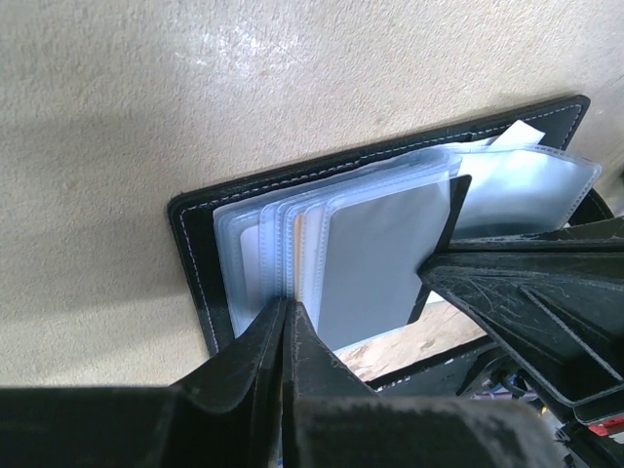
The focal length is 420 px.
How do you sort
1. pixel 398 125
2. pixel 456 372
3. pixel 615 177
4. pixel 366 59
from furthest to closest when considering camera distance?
pixel 456 372 > pixel 615 177 > pixel 398 125 > pixel 366 59

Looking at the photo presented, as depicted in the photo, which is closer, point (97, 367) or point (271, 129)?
point (271, 129)

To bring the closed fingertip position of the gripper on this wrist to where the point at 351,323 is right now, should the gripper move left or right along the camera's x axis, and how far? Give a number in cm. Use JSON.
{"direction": "right", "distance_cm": 2.6}

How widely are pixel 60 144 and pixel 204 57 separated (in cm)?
3.6

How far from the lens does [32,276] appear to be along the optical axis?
0.108 m

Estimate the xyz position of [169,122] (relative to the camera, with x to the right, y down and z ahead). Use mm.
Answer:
(-33, -26, 97)

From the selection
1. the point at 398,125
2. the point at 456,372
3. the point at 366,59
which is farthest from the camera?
the point at 456,372

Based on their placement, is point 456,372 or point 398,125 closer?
point 398,125

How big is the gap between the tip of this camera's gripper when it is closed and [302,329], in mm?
39

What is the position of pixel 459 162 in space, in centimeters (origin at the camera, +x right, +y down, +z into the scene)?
(5.1, -2.5, 14.4)

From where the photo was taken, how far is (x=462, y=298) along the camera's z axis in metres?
0.171

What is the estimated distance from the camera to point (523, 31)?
0.127 meters

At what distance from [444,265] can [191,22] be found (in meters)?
0.122

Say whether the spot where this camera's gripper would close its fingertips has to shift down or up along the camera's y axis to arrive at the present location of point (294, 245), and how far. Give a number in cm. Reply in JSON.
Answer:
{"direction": "up", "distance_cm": 2.2}

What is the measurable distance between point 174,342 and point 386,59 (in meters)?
0.122

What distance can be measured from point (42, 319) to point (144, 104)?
0.073 meters

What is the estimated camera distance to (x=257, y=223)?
0.121m

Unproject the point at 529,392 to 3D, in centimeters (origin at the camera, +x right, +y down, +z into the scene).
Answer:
(20.9, 15.2, 40.0)

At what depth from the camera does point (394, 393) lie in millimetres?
327

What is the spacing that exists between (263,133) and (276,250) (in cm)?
3.7

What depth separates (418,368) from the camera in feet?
1.069

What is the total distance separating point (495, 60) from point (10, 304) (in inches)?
6.24

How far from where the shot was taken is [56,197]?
0.097 m

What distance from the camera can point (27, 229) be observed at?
3.88 inches

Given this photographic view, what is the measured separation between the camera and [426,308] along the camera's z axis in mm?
247

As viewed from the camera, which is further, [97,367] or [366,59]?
[97,367]

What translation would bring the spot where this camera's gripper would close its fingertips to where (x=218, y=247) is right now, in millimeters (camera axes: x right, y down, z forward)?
(-18, -22, -23)
